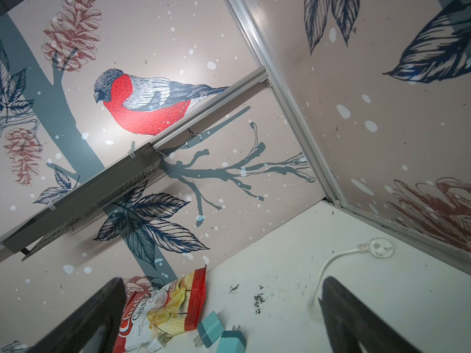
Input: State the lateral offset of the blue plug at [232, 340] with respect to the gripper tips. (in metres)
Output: right 0.019 metres
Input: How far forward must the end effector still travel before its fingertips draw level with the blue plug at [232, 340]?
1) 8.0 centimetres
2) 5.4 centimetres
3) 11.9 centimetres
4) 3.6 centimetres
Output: 3
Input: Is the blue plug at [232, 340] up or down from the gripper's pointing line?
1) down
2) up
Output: 1
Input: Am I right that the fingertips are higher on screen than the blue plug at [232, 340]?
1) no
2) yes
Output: 2
